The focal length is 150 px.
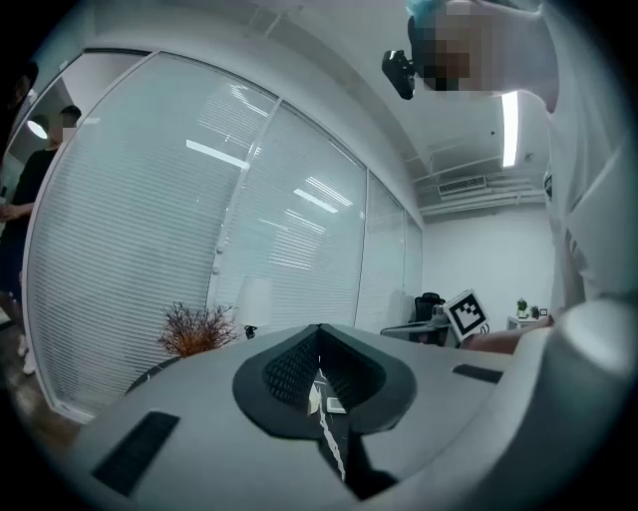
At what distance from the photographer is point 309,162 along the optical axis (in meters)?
0.98

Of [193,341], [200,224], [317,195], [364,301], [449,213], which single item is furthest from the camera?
[449,213]

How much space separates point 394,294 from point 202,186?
82.08 inches

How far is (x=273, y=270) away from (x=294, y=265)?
5.25 inches

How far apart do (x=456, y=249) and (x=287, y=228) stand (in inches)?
130.10

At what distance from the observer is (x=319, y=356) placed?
97 mm

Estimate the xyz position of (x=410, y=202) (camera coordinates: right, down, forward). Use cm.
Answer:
(164.3, -93.7, 238.1)

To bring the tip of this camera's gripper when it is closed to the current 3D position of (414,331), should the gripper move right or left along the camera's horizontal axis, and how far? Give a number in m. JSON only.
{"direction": "right", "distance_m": 0.156}

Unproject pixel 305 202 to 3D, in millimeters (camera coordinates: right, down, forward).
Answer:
(-85, -339, 945)

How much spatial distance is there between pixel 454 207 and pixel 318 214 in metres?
2.93

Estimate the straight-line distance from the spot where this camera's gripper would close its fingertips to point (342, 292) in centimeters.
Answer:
106.5

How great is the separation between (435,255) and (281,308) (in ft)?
10.56

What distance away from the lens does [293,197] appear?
891 millimetres

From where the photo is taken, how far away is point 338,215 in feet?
3.74

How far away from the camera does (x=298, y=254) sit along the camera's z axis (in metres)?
0.90

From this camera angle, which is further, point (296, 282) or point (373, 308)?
point (373, 308)

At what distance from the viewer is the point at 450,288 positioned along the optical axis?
2.30 meters

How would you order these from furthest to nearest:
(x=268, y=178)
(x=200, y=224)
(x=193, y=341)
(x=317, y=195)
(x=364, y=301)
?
(x=364, y=301) → (x=317, y=195) → (x=268, y=178) → (x=200, y=224) → (x=193, y=341)

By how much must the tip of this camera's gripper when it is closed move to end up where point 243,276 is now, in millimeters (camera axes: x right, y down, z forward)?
(-374, 58, 576)

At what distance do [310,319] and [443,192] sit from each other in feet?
10.06

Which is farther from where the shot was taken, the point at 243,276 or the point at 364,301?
the point at 364,301

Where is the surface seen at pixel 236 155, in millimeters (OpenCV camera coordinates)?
(-439, -532, 663)

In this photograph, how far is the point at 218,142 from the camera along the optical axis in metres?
0.59

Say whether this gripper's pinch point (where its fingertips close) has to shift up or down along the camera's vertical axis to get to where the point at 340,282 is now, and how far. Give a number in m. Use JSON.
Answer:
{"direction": "down", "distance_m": 0.165}

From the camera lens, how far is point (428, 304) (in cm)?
211.7

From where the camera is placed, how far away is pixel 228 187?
2.123ft

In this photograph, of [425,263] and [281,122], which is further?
[425,263]
